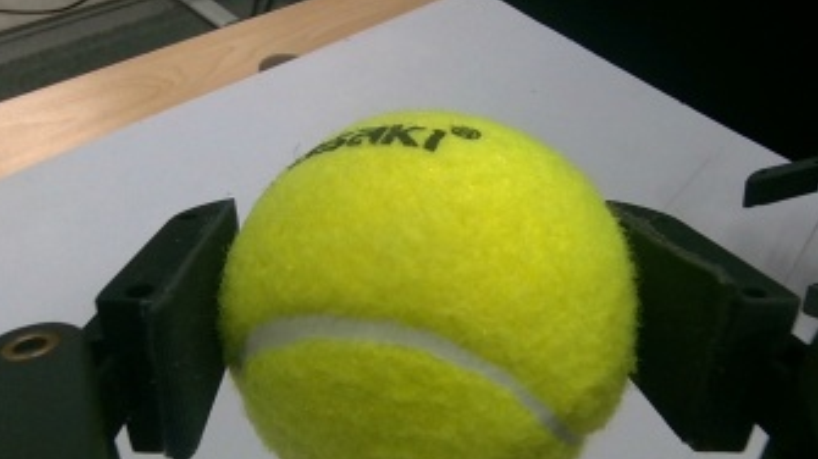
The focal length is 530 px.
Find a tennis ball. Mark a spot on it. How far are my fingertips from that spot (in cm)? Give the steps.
Where the fingertips would meet: at (406, 260), depth ≈ 10.8 cm
Tennis ball: at (428, 289), depth ≈ 7.0 cm
Forward = object depth − fingertip depth = 7.0 − 10.8 = -3.8 cm
Right of the fingertips ≈ 0.1 cm
Down from the fingertips ≈ 0.5 cm
Total distance = √(forward² + right² + down²) = √((-3.8)² + 0.1² + 0.5²) = 3.8 cm
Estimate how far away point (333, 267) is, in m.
0.074
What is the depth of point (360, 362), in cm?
7.3
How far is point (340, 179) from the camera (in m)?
0.078
